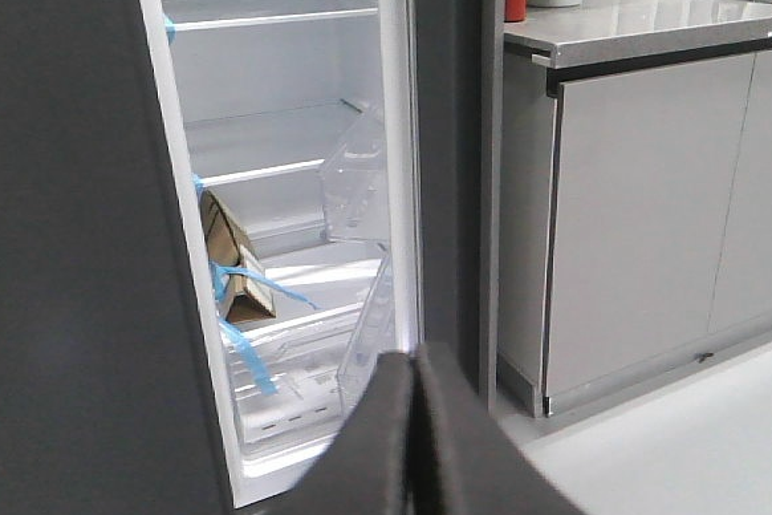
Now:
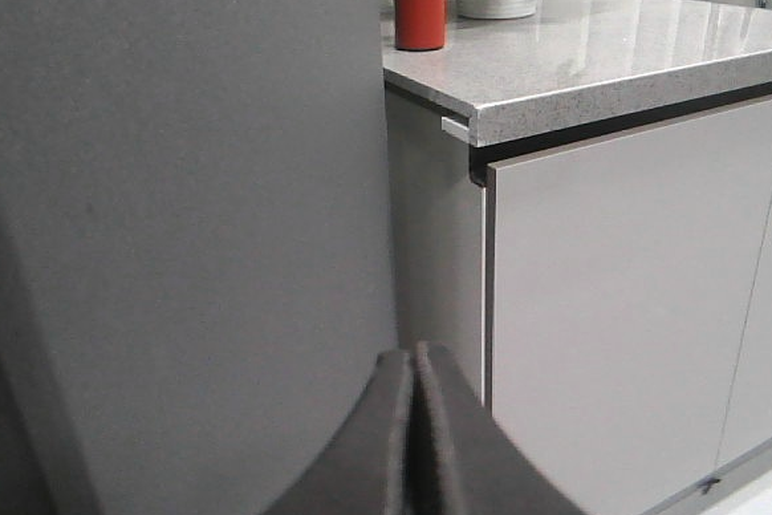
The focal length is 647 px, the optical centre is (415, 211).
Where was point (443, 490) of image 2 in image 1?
on the gripper
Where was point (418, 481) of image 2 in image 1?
on the gripper
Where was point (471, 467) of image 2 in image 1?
on the gripper
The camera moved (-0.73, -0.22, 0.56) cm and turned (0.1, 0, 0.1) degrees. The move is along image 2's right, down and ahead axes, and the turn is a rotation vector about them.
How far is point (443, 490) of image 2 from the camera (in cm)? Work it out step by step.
In image 1: it moves with the camera, so can't triangulate
Depth by eye ≈ 7.2 cm
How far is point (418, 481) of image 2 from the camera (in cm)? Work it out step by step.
In image 1: it moves with the camera, so can't triangulate
Depth by eye ≈ 9.6 cm
